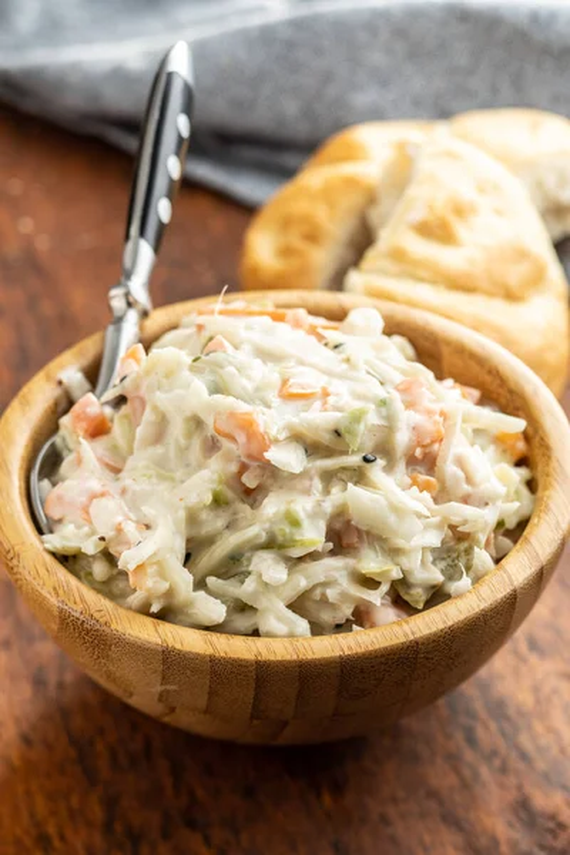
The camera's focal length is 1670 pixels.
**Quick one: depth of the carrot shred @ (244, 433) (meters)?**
0.403 meters

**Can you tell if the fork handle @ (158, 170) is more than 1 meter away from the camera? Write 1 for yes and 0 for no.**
0

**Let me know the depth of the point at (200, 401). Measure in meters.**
0.410 meters

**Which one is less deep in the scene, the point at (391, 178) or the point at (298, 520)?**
the point at (298, 520)

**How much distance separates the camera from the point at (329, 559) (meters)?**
0.402 meters

